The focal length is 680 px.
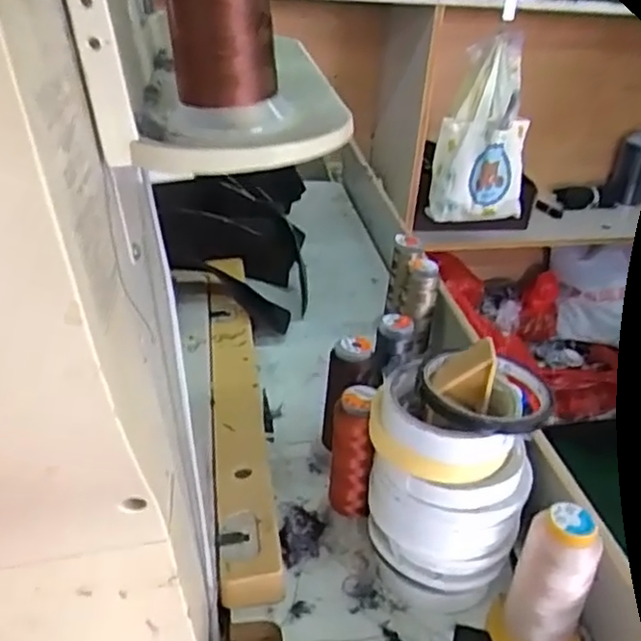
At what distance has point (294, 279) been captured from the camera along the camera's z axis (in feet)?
3.050

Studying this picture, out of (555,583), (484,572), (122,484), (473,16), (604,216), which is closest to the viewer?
(122,484)

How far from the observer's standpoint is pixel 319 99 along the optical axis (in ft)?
1.181

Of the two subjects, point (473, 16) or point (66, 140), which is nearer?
point (66, 140)

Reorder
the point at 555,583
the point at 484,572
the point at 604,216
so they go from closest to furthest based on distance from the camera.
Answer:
the point at 555,583
the point at 484,572
the point at 604,216

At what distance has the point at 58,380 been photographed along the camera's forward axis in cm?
25.3

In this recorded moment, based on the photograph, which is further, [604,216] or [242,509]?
[604,216]

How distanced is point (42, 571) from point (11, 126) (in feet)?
0.799

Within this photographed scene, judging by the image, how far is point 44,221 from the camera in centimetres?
21.1

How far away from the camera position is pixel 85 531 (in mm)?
333

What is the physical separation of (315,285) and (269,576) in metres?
0.519

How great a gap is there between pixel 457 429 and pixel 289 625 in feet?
0.639

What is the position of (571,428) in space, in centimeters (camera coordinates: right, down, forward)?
(73.4, 31.7, 197.7)

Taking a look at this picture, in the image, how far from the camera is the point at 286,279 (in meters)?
0.934

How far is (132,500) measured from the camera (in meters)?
0.323

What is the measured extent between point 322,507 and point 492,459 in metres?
0.206

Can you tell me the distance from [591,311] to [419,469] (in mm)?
1534

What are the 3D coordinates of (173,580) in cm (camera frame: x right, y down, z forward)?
(-7.8, 13.9, 36.1)

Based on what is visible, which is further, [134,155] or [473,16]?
[473,16]

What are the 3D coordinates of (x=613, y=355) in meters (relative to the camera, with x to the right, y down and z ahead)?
(0.795, 0.095, 1.832)

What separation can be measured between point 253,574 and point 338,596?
6.9cm

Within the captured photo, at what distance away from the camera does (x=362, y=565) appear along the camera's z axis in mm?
524

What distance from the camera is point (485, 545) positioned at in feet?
1.502
